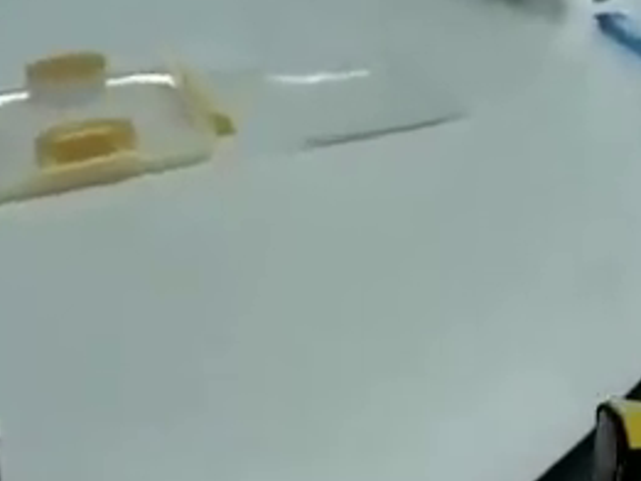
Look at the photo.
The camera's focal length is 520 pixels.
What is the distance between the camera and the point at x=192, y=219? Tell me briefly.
The camera is 28.3 cm from the point at x=192, y=219.

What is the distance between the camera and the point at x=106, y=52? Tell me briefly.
The camera is 40.1 cm from the point at x=106, y=52.

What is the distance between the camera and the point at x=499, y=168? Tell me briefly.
The camera is 37.6 cm from the point at x=499, y=168.

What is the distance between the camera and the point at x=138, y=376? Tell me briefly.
The camera is 21.0 cm from the point at x=138, y=376.

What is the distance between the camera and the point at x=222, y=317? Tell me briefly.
The camera is 24.2 cm from the point at x=222, y=317.

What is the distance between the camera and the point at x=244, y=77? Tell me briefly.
The camera is 40.6 cm from the point at x=244, y=77.

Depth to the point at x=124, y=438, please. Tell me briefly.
Estimated at 18.8 cm.

